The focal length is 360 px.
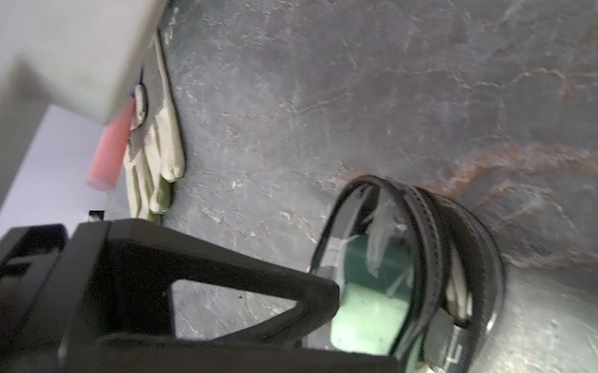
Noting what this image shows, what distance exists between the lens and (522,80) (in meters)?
0.130

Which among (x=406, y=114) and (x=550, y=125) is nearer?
(x=550, y=125)

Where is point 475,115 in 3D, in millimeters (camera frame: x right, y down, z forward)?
(75, -28, 145)

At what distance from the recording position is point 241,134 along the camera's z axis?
0.290 meters

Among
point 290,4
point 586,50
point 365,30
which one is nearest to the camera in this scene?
point 586,50

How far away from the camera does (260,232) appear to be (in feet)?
0.883

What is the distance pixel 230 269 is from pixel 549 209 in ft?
0.376

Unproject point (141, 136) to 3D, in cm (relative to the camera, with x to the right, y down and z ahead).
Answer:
(-16.3, -4.8, 43.4)

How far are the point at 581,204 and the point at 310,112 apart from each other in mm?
155

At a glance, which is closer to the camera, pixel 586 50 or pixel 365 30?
pixel 586 50

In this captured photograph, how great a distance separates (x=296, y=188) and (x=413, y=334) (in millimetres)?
135

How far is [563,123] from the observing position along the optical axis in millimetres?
118

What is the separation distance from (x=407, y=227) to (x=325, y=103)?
11.3cm

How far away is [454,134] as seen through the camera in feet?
0.499

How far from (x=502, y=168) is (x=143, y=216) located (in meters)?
0.367

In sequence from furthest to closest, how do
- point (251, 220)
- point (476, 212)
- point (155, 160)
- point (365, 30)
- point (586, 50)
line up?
point (155, 160)
point (251, 220)
point (365, 30)
point (476, 212)
point (586, 50)

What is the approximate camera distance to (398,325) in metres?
0.120

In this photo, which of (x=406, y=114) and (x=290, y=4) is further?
(x=290, y=4)

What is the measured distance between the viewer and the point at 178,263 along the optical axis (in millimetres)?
107

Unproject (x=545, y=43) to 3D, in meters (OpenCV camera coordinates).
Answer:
(0.092, -0.050, 0.124)

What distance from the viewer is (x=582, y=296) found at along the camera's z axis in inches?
4.36

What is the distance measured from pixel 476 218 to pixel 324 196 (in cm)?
9.5

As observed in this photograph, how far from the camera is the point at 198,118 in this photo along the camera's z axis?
13.63 inches
